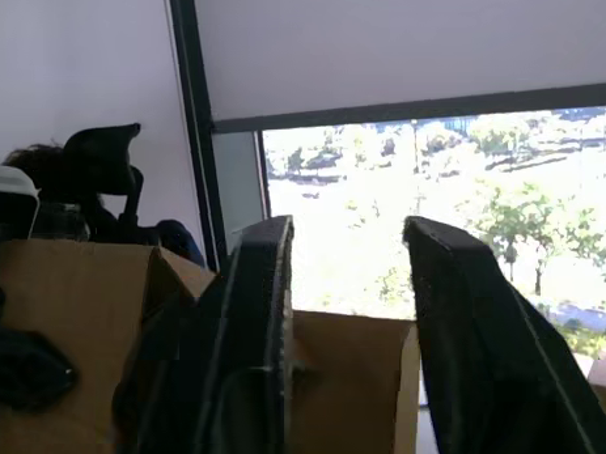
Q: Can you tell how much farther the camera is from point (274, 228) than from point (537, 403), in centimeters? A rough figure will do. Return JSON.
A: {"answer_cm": 3}
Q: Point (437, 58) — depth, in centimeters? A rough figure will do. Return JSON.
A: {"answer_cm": 79}
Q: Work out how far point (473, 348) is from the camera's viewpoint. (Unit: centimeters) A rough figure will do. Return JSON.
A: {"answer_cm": 7}
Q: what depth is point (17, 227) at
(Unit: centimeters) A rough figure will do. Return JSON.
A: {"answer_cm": 24}
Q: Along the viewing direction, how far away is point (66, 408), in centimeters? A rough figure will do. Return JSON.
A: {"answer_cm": 18}
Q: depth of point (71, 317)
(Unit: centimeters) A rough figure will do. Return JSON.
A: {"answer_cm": 19}
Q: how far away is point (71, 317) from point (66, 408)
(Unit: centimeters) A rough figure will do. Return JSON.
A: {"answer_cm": 3}
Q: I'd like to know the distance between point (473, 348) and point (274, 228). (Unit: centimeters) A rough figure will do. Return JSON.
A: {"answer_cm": 4}
